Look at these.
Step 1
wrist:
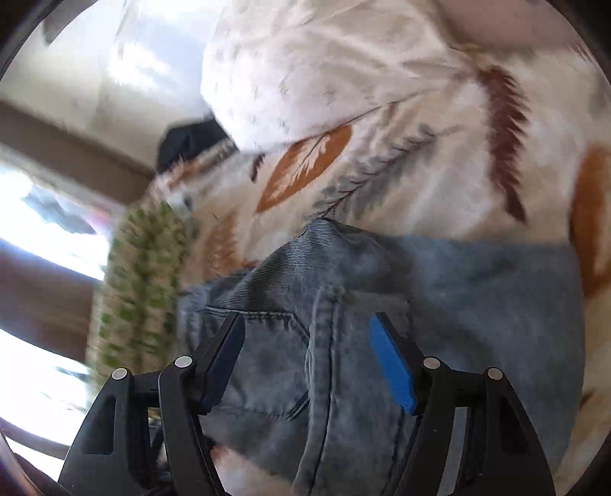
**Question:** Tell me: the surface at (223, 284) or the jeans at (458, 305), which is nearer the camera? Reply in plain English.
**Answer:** The surface at (223, 284) and the jeans at (458, 305) differ in depth, and the closer of them is the jeans at (458, 305).

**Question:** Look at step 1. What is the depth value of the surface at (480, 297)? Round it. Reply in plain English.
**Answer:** The z-distance from the camera to the surface at (480, 297) is 0.11 metres.

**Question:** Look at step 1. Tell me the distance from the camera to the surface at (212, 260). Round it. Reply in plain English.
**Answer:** The photo places the surface at (212, 260) at a depth of 0.38 metres.

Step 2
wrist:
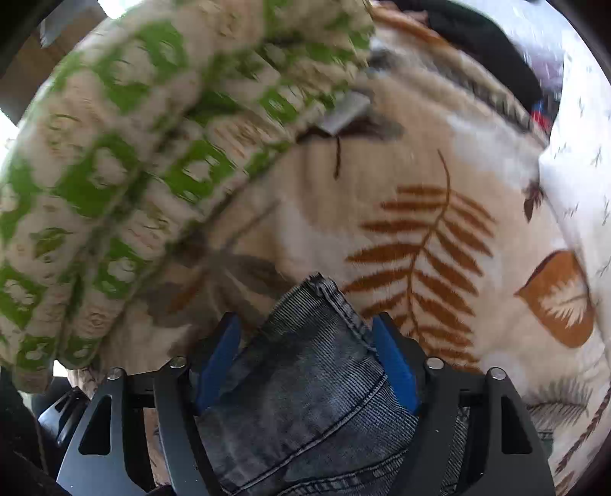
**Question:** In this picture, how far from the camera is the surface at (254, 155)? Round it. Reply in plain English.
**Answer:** Seen from the camera, the surface at (254, 155) lies at a depth of 0.16 metres.

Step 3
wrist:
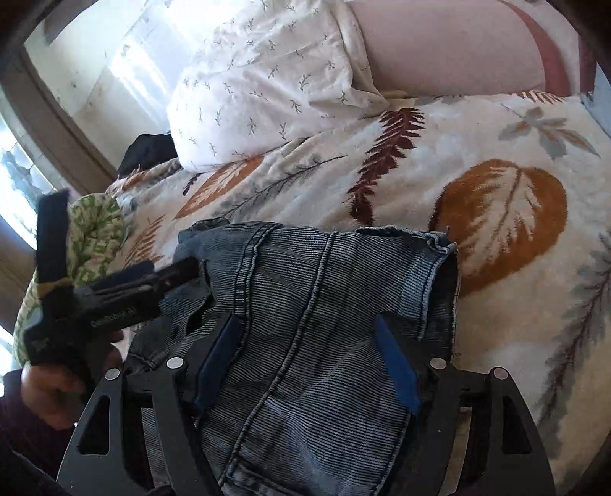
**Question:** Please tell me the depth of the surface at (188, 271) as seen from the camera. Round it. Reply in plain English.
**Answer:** The range from the camera to the surface at (188, 271) is 0.15 metres.

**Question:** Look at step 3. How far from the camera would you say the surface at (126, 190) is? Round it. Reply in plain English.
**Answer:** The surface at (126, 190) has a depth from the camera of 0.51 metres.

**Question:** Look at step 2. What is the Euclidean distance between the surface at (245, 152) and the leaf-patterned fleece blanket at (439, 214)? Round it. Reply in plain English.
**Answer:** The real-world distance between the surface at (245, 152) and the leaf-patterned fleece blanket at (439, 214) is approximately 0.15 metres.

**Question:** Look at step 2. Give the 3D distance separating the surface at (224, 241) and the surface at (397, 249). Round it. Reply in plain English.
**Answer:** The surface at (224, 241) and the surface at (397, 249) sit about 0.12 metres from each other.

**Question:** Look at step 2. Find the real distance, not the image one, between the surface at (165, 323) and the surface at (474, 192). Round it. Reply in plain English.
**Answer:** distance from the surface at (165, 323) to the surface at (474, 192) is roughly 0.27 metres

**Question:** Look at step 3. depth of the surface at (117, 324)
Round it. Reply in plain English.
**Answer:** The depth of the surface at (117, 324) is 0.11 metres.

